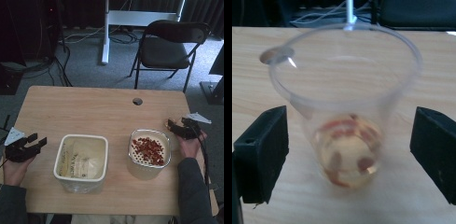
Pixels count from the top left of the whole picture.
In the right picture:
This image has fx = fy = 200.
Of the spot at pixel (x=287, y=104) and the spot at pixel (x=401, y=194), the one sitting further away is the spot at pixel (x=287, y=104).
Of the spot at pixel (x=345, y=10) and the spot at pixel (x=367, y=201), the one sitting further away is the spot at pixel (x=345, y=10).
Of the spot at pixel (x=268, y=30) and the spot at pixel (x=320, y=100), the one sitting further away is the spot at pixel (x=268, y=30).
In camera coordinates, the spot at pixel (x=381, y=184) has a depth of 14.9 cm.
The vector from the spot at pixel (x=320, y=100) to the spot at pixel (x=268, y=30) has a length of 21.0 cm.
